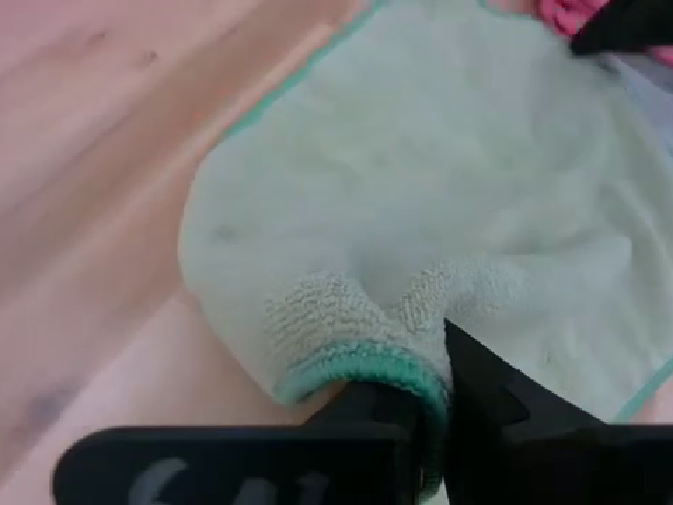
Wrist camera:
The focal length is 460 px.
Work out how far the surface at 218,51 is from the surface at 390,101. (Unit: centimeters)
Best guess: 10.6 cm.
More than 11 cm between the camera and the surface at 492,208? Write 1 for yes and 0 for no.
1
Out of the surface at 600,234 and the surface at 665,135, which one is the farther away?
The more distant is the surface at 665,135.
